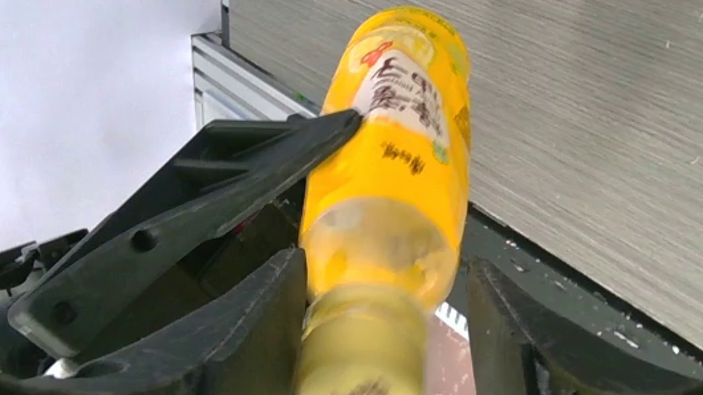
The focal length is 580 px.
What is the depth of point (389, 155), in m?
0.178
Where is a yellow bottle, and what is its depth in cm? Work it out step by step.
Position in the image: (389, 186)
Edges: (304, 212), (460, 235)
Size in pixels = √((460 - 304)² + (235 - 212)²) = 158 px
True size ≈ 4.9 cm
Distance = focal length × true size / size in pixels = 580 × 4.9 / 158 = 18.0 cm
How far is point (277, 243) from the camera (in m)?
0.253
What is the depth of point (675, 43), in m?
0.327
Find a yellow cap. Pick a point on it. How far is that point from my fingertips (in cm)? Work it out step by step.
Where the fingertips would meet: pixel (382, 265), depth ≈ 14.9 cm
Yellow cap: pixel (361, 361), depth ≈ 12.6 cm
Ahead = object depth - fingertip depth = 12.6 - 14.9 = -2.3 cm
Right of the fingertips ≈ -0.4 cm
Down from the fingertips ≈ 1.8 cm
Distance = √(ahead² + right² + down²) = √((-2.3)² + (-0.4)² + 1.8²) = 2.9 cm
